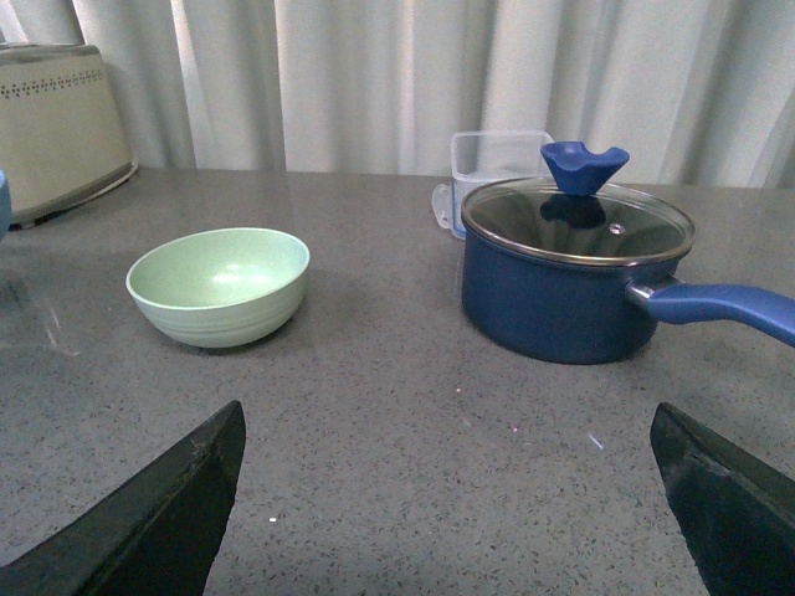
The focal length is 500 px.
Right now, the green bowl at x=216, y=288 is 38.1 cm from the gripper tips.
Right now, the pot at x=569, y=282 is 25.5 cm from the gripper tips.
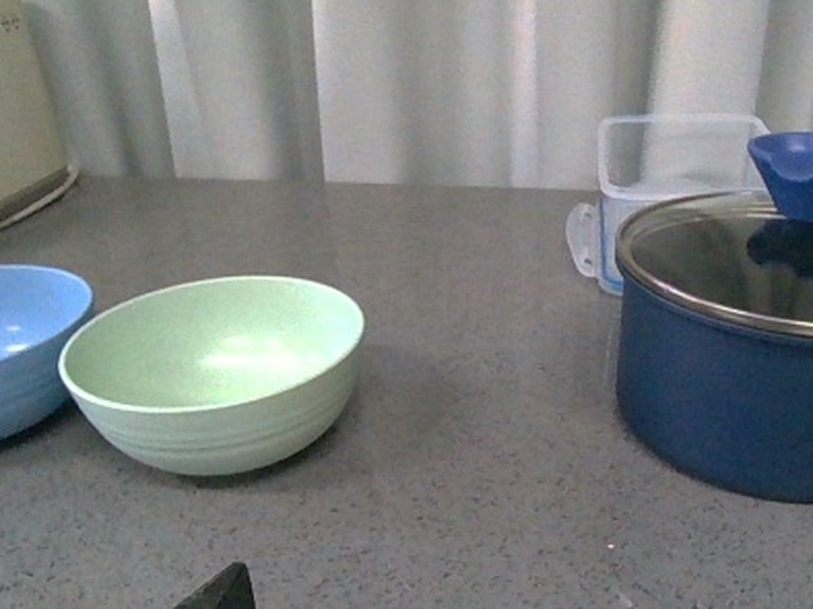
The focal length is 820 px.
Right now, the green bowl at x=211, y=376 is 38.1 cm from the gripper tips.
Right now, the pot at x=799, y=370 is 25.5 cm from the gripper tips.
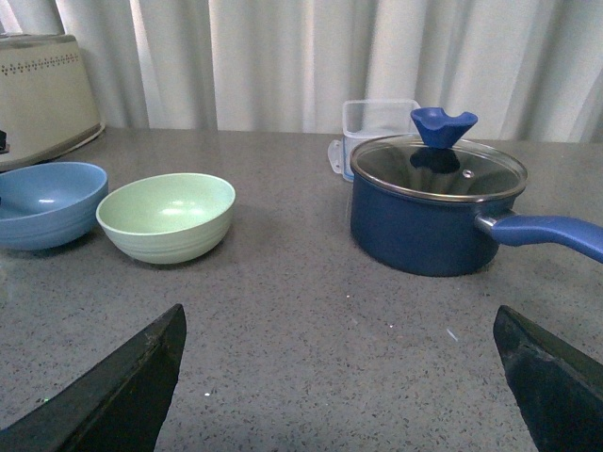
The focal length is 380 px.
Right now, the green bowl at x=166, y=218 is 38.0 cm from the gripper tips.
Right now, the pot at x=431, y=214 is 25.4 cm from the gripper tips.
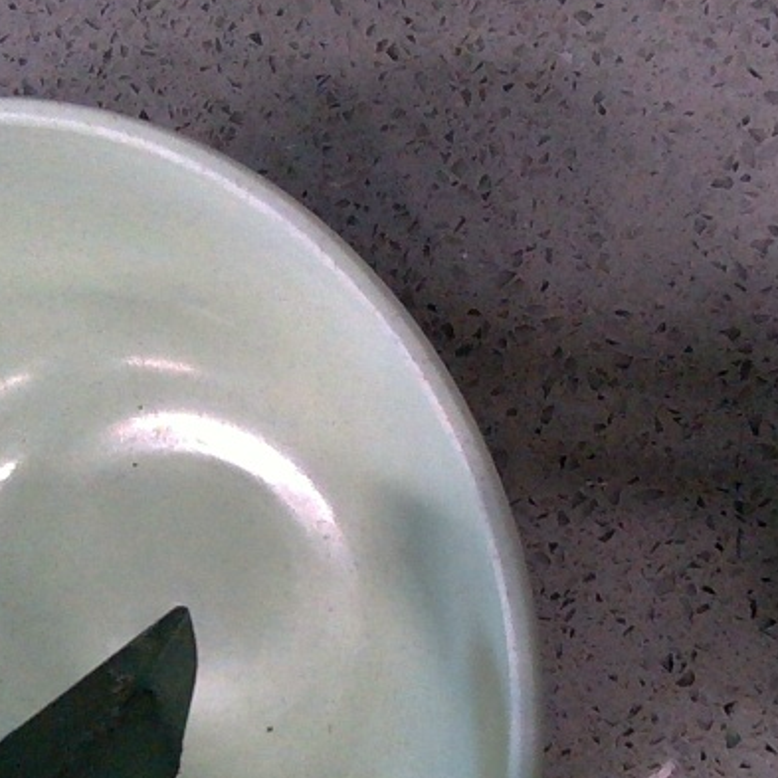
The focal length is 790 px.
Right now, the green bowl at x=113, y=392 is 8.2 cm from the gripper tips.
